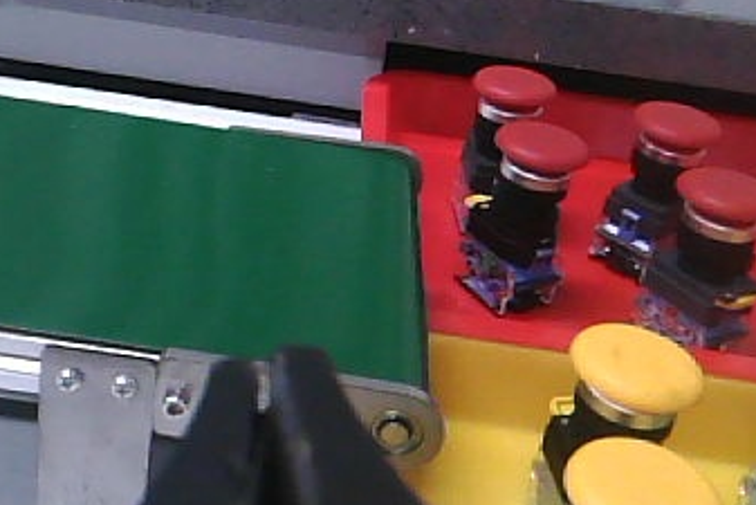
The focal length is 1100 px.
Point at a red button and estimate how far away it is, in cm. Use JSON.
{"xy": [550, 151], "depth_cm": 44.1}
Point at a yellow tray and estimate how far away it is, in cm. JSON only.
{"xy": [496, 389], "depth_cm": 40.3}
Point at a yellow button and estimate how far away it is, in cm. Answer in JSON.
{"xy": [640, 494], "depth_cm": 27.2}
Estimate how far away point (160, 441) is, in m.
0.322
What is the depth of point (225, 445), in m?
0.092
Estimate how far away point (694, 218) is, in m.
0.426
